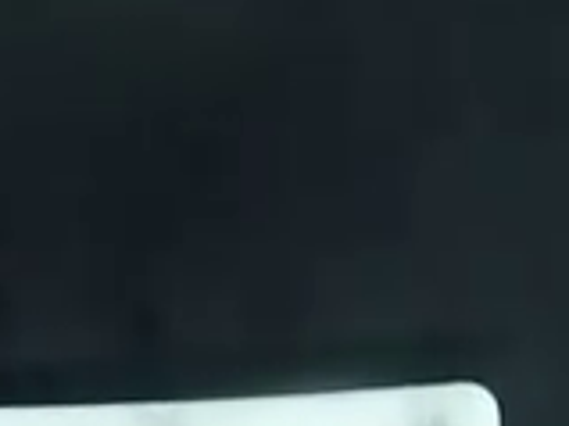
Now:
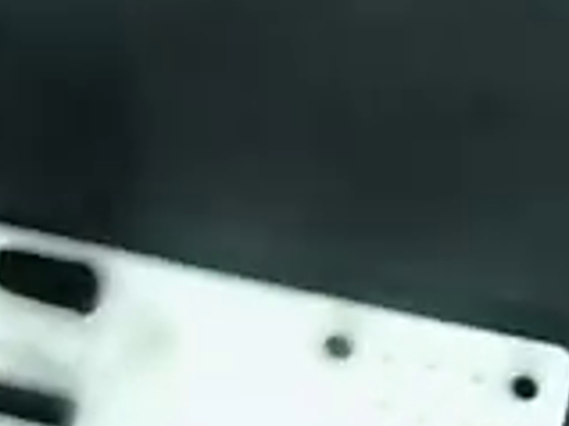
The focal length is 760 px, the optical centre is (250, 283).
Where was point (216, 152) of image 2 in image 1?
out of view
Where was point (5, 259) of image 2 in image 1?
out of view
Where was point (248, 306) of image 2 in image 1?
out of view
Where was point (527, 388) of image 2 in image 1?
out of view
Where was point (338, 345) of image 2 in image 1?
out of view
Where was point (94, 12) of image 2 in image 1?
out of view
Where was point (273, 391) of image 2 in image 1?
out of view
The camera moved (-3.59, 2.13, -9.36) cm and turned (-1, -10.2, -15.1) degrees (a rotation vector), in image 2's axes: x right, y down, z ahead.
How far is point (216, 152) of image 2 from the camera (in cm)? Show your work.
In image 1: out of view, so can't triangulate
Depth ~ 35.2 cm
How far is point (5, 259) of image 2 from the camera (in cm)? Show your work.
In image 1: out of view, so can't triangulate
Depth ~ 33.7 cm
